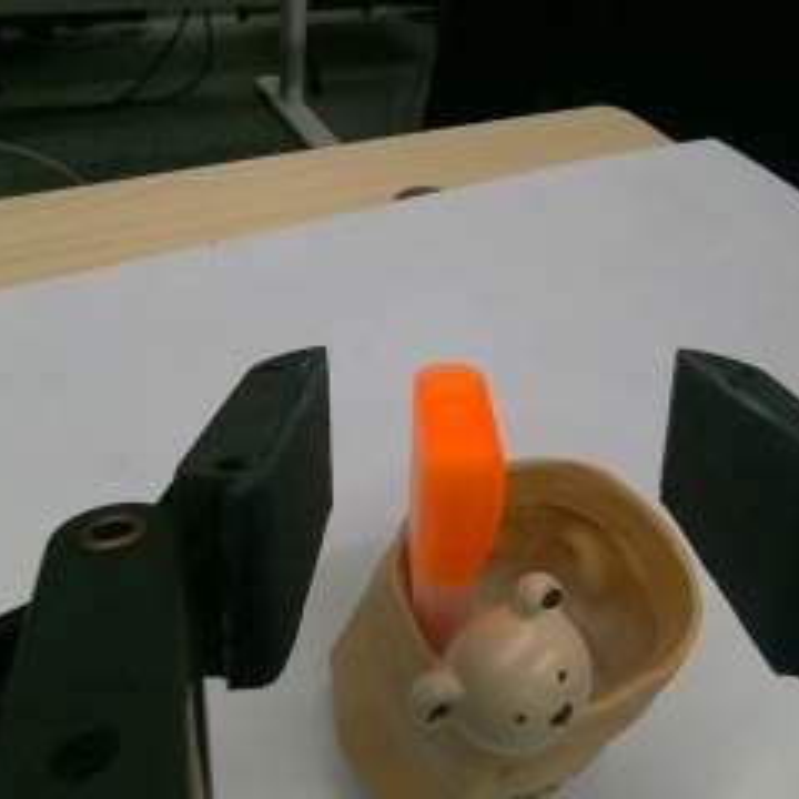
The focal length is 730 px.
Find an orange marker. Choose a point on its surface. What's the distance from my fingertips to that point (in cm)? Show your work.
Where the fingertips would meet: pixel (513, 447), depth ~ 11.4 cm
Orange marker: pixel (451, 484), depth ~ 12.7 cm
Ahead = object depth - fingertip depth = 12.7 - 11.4 = 1.3 cm
Right of the fingertips ~ -1.0 cm
Down from the fingertips ~ 0.7 cm
Distance = sqrt(ahead**2 + right**2 + down**2) = sqrt(1.3**2 + (-1.0)**2 + 0.7**2) = 1.8 cm
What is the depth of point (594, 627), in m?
0.21
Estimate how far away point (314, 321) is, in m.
0.33
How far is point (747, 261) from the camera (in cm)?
42.8
